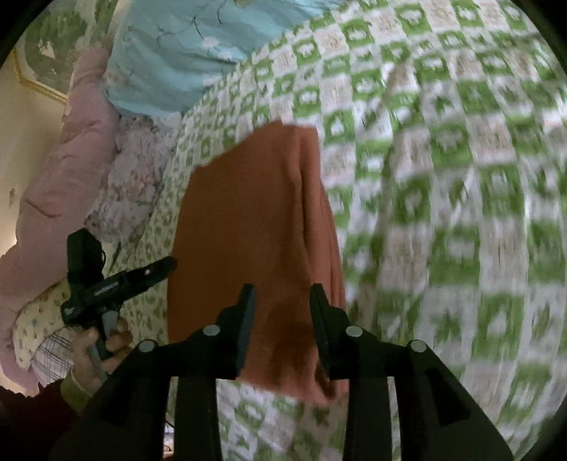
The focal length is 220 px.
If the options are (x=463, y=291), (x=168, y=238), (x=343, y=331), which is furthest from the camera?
(x=168, y=238)

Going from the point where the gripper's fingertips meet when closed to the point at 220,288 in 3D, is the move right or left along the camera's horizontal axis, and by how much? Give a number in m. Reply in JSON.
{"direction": "left", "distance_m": 0.060}

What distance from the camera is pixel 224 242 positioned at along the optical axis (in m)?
0.22

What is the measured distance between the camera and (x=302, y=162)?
0.19 m

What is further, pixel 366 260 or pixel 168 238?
pixel 168 238

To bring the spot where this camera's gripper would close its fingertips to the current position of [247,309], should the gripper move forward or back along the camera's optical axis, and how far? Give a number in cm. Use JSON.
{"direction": "back", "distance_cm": 2.8}

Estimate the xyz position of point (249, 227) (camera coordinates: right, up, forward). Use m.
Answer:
(-0.030, 0.005, 0.203)

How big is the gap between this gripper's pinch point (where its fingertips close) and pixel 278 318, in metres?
0.04

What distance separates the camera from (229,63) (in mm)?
334

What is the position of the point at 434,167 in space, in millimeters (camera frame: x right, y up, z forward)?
(128, 55, 142)

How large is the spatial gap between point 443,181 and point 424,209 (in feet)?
0.10

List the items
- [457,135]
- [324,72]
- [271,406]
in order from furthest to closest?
[324,72], [271,406], [457,135]

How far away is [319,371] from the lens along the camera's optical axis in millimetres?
129

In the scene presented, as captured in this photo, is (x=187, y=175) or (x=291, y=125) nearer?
(x=291, y=125)

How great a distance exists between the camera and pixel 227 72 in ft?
1.18

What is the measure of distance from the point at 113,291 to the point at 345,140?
30.1 centimetres

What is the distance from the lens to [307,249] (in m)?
0.17

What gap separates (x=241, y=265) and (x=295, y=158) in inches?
4.28

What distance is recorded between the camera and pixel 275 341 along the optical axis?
0.494 feet

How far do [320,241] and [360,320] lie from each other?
0.07 metres

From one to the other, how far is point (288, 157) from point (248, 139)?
0.285ft

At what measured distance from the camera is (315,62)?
230 millimetres

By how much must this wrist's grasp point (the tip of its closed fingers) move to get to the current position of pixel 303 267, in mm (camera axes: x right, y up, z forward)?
(15, 12, 30)

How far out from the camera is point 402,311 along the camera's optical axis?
5.19 inches

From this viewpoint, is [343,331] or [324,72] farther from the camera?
[324,72]

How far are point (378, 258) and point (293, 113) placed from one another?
20.6cm

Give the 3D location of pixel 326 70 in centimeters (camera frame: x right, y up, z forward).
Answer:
(5.8, 21.0, 22.0)
